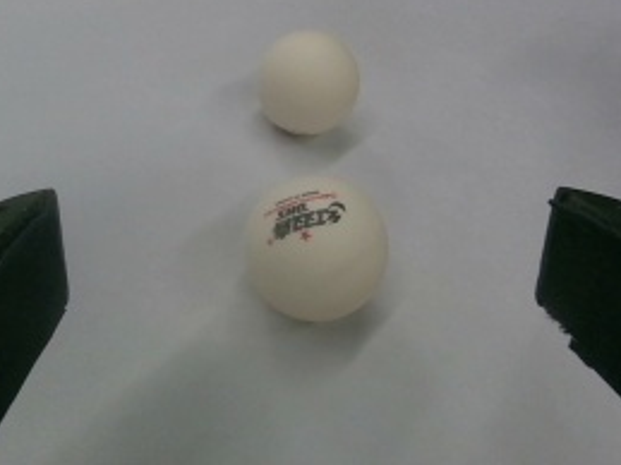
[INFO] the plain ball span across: 3.6 cm.
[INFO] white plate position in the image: Not found.
